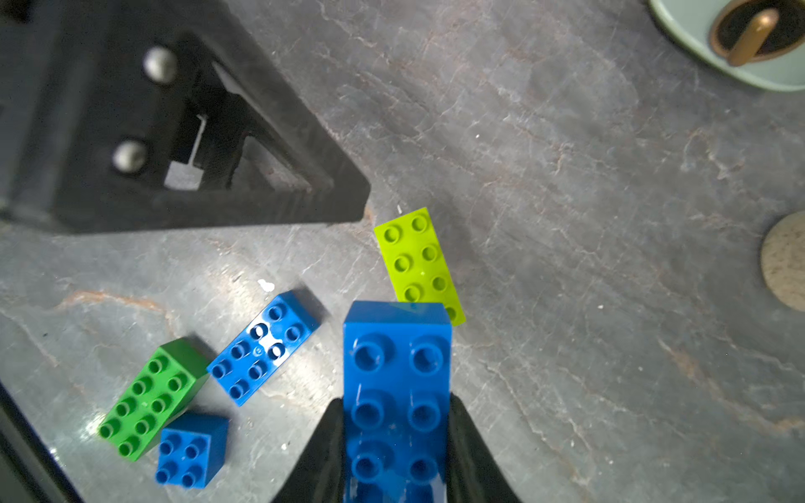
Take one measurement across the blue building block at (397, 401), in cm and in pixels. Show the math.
True size: about 3.1 cm
Edges: (343, 401), (448, 402)
Size in pixels = sqrt((448 - 343)^2 + (402 - 401)^2) = 105 px
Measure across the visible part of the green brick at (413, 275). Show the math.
True size: about 3.2 cm
Edges: (392, 283), (446, 264)
Size in pixels = sqrt((446 - 392)^2 + (283 - 264)^2) = 57 px
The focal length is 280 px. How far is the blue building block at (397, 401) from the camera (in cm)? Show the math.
Depth = focal length * true size / size in pixels = 280 * 3.1 / 105 = 8.3 cm
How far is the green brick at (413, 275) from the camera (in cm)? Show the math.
Depth = focal length * true size / size in pixels = 280 * 3.2 / 57 = 15.7 cm
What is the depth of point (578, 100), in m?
0.20
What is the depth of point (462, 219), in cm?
19.5
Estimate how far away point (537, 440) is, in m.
0.19
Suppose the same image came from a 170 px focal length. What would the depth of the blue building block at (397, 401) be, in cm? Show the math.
Depth = focal length * true size / size in pixels = 170 * 3.1 / 105 = 5.0 cm
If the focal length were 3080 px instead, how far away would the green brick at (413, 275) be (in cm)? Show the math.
Depth = focal length * true size / size in pixels = 3080 * 3.2 / 57 = 172.9 cm
